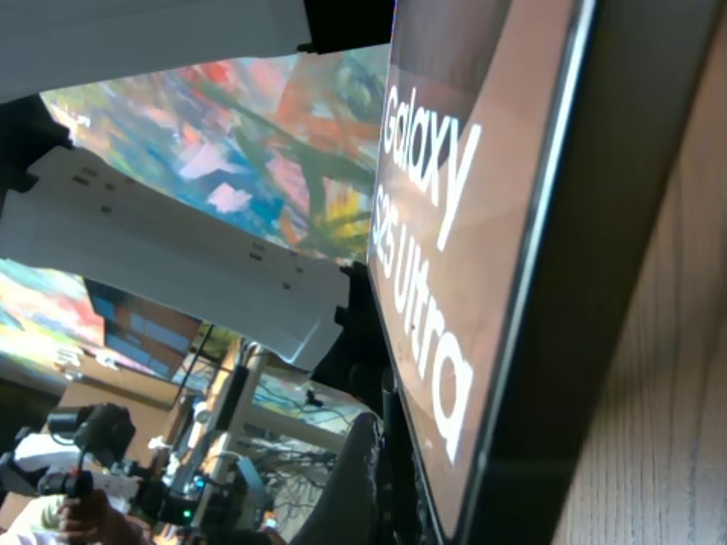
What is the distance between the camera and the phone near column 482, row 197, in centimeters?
Approximately 5.0 centimeters.
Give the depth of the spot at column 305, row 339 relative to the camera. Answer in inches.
Approximately 12.2 inches.
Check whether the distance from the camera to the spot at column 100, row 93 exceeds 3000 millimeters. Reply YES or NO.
NO.
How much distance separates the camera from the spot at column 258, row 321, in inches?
Approximately 12.1 inches.
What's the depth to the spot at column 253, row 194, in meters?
Approximately 1.270 meters.
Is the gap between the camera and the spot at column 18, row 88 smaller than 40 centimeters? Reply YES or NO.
YES.
